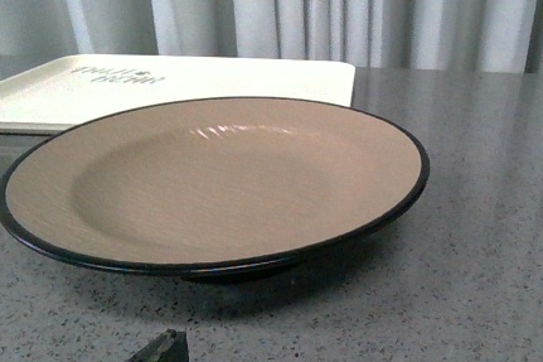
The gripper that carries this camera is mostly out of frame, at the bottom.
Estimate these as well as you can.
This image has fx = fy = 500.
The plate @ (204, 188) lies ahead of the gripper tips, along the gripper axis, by 206 millimetres.
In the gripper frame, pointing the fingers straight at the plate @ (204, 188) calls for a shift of 93 millimetres to the left and 62 millimetres down.
